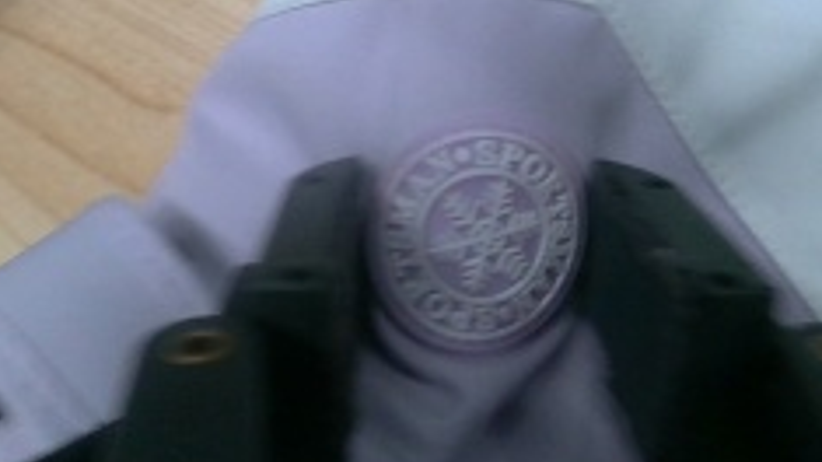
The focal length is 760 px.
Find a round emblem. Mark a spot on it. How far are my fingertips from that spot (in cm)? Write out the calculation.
Where the fingertips would meet: at (461, 236), depth ≈ 11.2 cm
Round emblem: at (477, 225), depth ≈ 9.3 cm
Forward = object depth − fingertip depth = 9.3 − 11.2 = -1.9 cm
Right of the fingertips ≈ 0.0 cm
Down from the fingertips ≈ -0.2 cm
Straight-line distance = √(forward² + right² + down²) = √((-1.9)² + 0.0² + (-0.2)²) = 1.9 cm
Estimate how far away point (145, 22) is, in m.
0.153
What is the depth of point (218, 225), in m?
0.108
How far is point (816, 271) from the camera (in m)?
0.097
